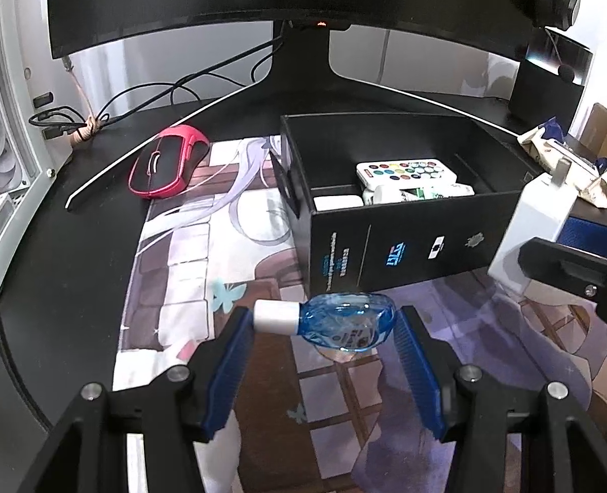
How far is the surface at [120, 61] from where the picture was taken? around 406 millimeters
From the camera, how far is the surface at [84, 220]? around 249 millimeters
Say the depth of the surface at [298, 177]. around 167 millimeters
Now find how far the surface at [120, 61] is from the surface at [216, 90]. around 197 millimeters
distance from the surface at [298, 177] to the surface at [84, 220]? around 227 millimeters
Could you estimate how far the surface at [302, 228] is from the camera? around 171 millimeters
